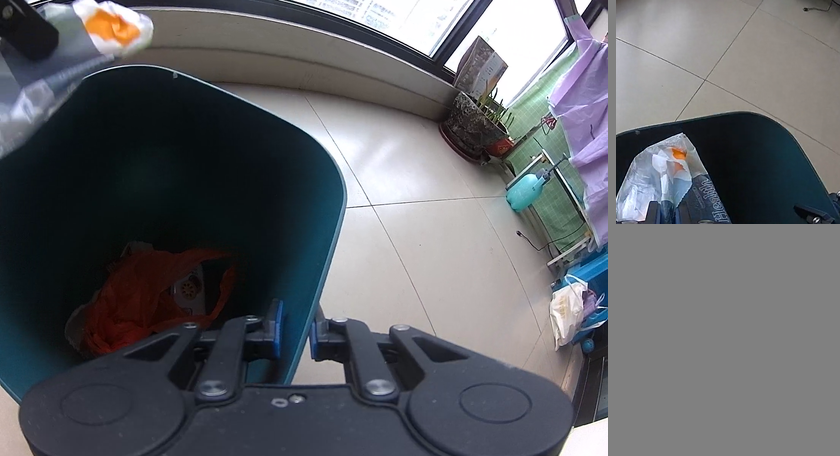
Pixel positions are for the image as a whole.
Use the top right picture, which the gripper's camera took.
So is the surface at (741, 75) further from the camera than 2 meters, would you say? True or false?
false

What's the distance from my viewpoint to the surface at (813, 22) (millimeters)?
1193 millimeters

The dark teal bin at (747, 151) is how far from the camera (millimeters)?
343 millimeters

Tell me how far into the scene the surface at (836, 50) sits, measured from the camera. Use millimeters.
1094 millimeters

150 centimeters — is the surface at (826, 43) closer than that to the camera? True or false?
true

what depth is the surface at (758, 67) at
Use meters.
0.812 meters

